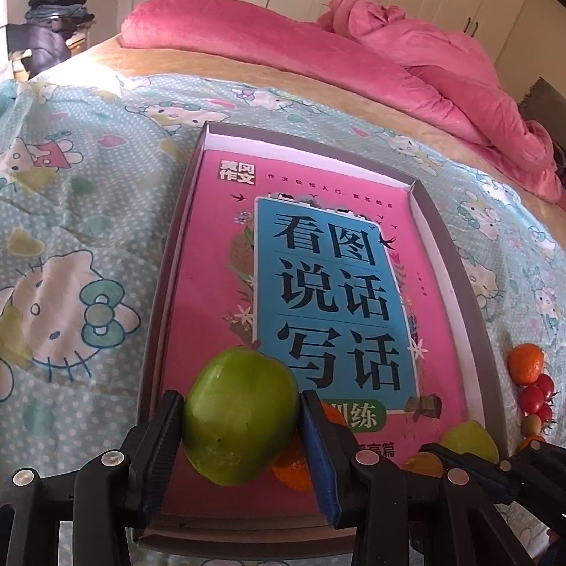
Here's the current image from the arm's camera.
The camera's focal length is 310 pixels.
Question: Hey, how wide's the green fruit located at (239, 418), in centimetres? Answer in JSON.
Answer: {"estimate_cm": 4.0}

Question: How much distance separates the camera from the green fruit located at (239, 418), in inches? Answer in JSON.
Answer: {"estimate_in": 4.0}

